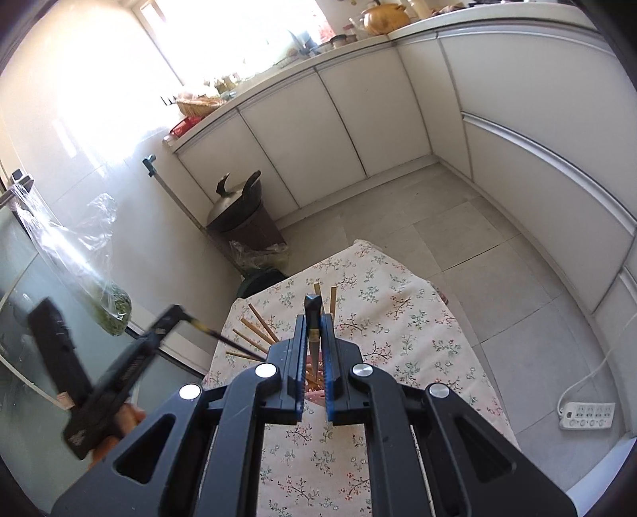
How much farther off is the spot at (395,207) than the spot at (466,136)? about 0.405 m
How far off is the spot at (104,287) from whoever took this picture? about 0.312 m
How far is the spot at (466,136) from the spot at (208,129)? about 1.133 m
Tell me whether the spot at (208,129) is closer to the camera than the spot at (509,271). no
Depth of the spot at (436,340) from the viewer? about 0.386 m
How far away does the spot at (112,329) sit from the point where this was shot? about 0.333 m
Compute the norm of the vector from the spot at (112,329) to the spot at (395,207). about 1.172 m
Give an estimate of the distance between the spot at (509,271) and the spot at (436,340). about 0.508 m
